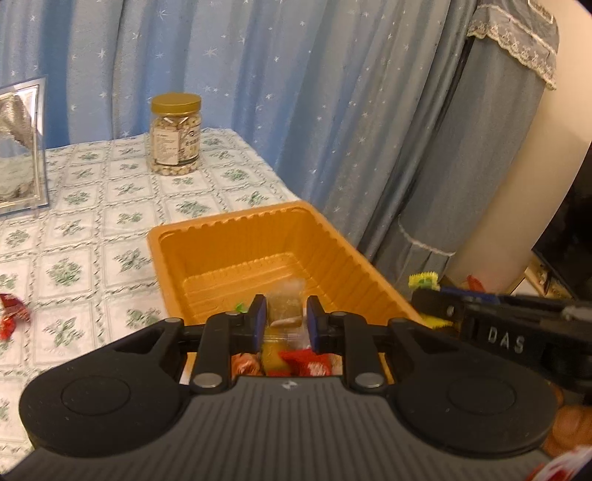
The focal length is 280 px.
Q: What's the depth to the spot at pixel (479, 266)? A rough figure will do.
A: Around 126 cm.
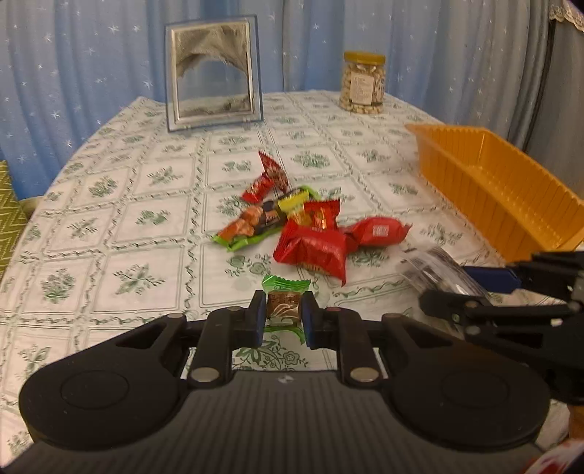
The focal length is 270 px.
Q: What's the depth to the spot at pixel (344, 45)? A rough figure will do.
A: Around 67 cm.
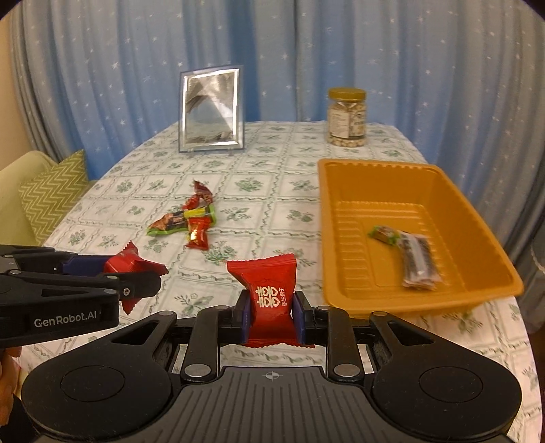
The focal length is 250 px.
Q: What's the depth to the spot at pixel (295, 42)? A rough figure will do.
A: Around 63 cm.
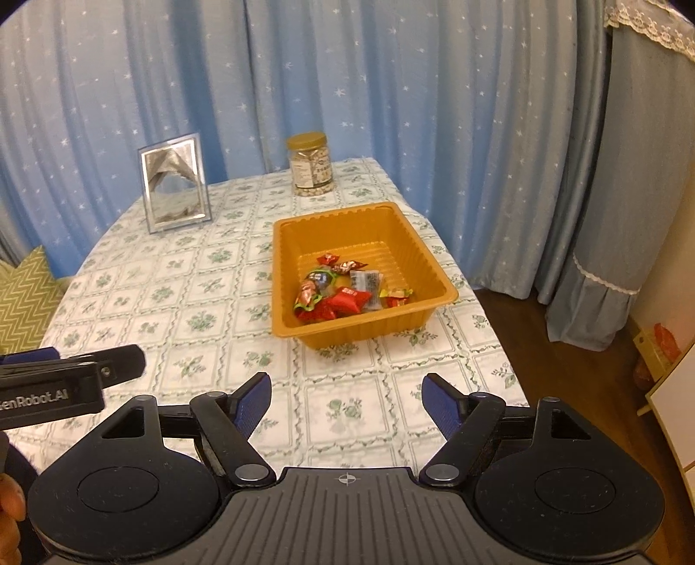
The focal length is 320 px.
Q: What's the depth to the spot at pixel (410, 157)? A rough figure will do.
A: Around 103 cm.
